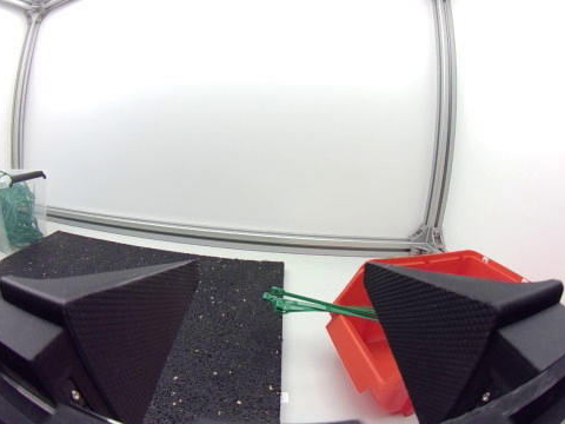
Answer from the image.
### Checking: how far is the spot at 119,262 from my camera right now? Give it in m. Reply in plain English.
The spot at 119,262 appears at a camera distance of 0.447 m.

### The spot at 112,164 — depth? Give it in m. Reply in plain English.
As far as I can tell, the spot at 112,164 is 0.615 m from the camera.

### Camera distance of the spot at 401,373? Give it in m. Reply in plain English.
From where the picture was taken, the spot at 401,373 is about 0.071 m away.

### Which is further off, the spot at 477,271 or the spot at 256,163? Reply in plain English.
From the camera's viewpoint, the farther of the spot at 477,271 and the spot at 256,163 is the spot at 256,163.

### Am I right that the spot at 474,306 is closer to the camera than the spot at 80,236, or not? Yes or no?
yes

